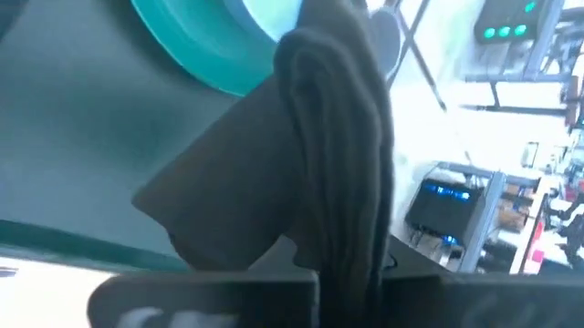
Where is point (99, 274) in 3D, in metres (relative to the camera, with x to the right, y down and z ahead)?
(-0.171, 0.098, 0.260)

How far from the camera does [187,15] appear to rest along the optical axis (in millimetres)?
279

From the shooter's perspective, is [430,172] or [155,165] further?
[430,172]

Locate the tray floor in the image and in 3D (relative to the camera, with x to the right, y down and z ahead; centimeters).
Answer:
(63,137), at (-18.3, -2.1, 23.5)

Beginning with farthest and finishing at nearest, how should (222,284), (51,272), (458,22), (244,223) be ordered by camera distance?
(458,22)
(51,272)
(244,223)
(222,284)

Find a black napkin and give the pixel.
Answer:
[310,156]

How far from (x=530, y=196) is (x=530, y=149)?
18.09 inches

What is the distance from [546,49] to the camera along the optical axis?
2565mm

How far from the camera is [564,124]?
263.0 cm

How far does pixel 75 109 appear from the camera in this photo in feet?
0.776

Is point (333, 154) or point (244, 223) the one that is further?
point (244, 223)

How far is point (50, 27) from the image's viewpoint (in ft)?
0.713

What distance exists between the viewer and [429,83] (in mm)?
2471

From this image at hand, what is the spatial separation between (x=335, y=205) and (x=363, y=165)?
1.3 centimetres

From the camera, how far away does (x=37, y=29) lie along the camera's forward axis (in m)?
0.213

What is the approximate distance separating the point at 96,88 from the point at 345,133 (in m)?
0.248

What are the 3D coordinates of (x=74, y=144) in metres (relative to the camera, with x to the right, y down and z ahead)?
(-0.178, -0.016, 0.241)

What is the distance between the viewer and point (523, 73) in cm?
272.2

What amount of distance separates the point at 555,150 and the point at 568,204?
48.8 cm
